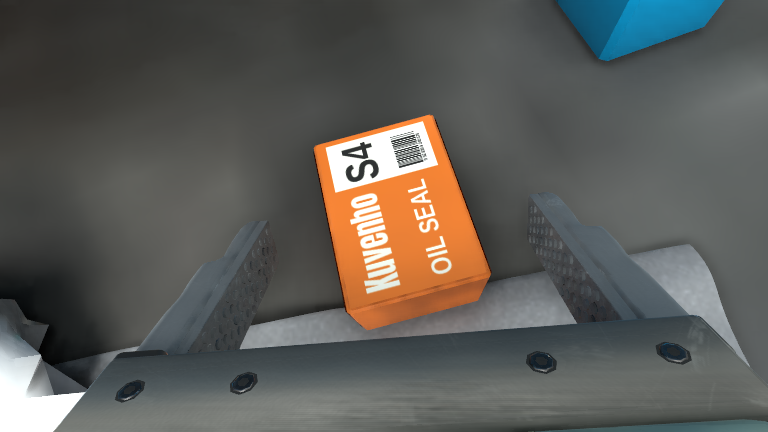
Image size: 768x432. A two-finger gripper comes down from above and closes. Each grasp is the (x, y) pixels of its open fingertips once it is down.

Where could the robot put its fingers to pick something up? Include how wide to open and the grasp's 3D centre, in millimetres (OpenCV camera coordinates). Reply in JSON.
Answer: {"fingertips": [[318, 254], [481, 210]], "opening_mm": 73, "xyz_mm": [7, 7, 176]}

